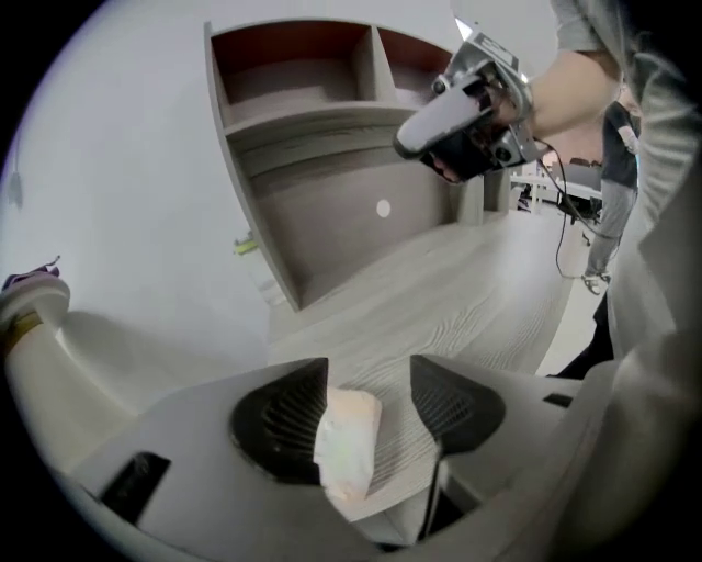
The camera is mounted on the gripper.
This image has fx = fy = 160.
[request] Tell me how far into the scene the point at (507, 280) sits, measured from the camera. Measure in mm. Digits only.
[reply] 254
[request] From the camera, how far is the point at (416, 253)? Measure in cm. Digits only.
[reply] 41.5
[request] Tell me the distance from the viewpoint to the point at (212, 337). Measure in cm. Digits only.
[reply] 37.5
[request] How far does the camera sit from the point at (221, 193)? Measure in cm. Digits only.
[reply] 27.0
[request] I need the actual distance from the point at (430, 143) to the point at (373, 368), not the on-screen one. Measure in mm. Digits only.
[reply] 247
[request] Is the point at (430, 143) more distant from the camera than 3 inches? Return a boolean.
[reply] true
